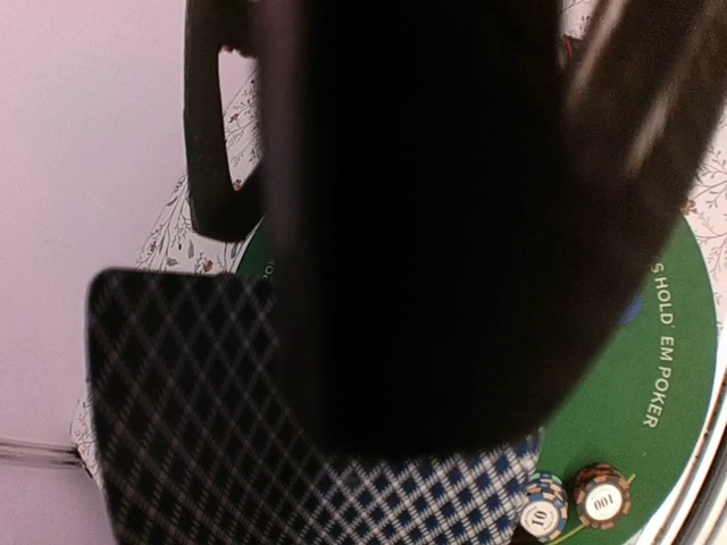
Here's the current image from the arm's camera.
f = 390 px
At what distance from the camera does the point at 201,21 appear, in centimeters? About 8.7 centimeters from the camera.
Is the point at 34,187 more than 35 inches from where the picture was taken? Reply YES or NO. NO
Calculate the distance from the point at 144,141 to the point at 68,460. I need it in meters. Roughly 0.554 meters.
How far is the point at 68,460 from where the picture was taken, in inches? About 18.9 inches.
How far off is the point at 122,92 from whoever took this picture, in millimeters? It's 432 millimeters away.
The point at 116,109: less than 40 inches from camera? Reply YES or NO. YES
